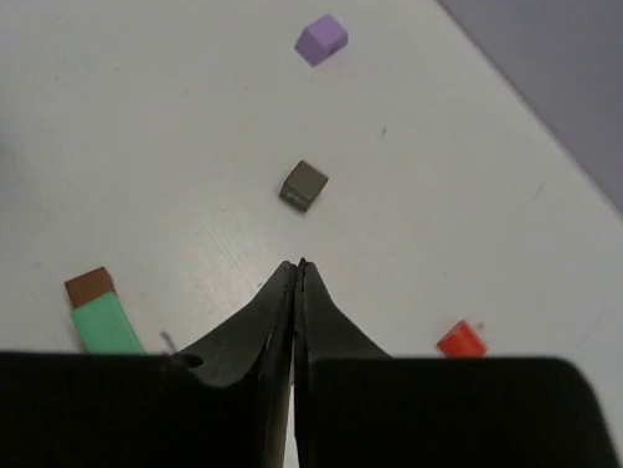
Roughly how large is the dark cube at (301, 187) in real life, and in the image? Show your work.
True size ≈ 3.7 cm
Edge pixels: (291, 204), (314, 168)
Size in pixels = sqrt((314 - 291)^2 + (204 - 168)^2) = 43 px
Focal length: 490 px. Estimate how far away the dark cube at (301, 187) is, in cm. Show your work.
Distance = focal length * true size / size in pixels = 490 * 3.7 / 43 = 42.2 cm
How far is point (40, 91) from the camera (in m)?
0.42
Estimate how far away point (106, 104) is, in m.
0.43
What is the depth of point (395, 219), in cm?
45.7
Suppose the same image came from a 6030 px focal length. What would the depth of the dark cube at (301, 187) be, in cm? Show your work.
Distance = focal length * true size / size in pixels = 6030 * 3.7 / 43 = 518.9 cm
